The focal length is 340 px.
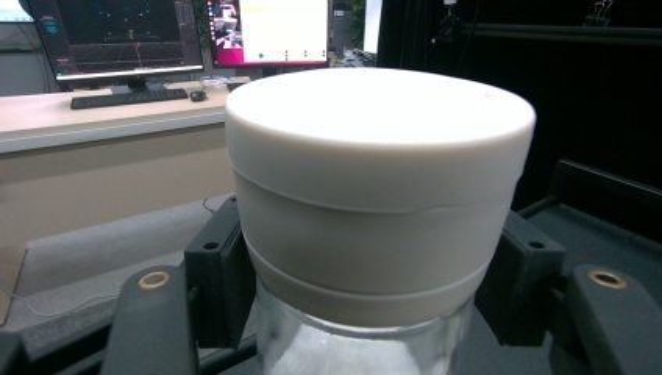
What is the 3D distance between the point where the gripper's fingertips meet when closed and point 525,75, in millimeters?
1165

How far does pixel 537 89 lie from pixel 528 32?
174mm

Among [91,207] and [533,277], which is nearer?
[533,277]

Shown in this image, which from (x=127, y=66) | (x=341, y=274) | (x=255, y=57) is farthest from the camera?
(x=255, y=57)

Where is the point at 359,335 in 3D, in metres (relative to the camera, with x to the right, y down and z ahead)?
(0.005, 0.028, 0.064)

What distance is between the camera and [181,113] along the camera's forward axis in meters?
1.345

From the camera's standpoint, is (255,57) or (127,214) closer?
(127,214)

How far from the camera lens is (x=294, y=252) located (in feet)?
0.197

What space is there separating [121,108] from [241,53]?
645 mm

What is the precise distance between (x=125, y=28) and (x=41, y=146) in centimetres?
66.8

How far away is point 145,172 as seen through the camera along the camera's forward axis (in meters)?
1.348

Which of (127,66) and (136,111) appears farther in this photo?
(127,66)

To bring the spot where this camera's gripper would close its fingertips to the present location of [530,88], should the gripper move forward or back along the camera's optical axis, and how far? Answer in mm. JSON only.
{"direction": "forward", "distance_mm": 930}

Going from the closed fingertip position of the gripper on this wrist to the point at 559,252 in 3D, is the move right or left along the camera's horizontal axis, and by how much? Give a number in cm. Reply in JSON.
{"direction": "right", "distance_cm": 4.0}

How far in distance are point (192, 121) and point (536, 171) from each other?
1254mm

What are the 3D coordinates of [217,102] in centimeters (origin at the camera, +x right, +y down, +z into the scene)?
(-49.0, -37.1, 146.4)

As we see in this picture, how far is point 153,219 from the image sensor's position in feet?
6.462

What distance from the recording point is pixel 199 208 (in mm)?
2085

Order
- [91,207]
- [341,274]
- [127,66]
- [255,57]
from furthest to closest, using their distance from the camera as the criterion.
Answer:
[255,57], [127,66], [91,207], [341,274]

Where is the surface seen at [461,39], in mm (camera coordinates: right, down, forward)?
(455, -518, 1179)

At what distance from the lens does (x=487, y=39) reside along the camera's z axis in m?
1.133

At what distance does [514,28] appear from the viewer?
1040mm

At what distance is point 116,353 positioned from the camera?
5.1cm

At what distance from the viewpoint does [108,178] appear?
128.7cm

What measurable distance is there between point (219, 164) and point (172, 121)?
276 millimetres

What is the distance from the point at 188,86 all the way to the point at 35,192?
2.592 ft

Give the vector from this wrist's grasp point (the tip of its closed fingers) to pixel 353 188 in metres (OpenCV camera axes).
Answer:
(-0.006, -0.007, -0.063)
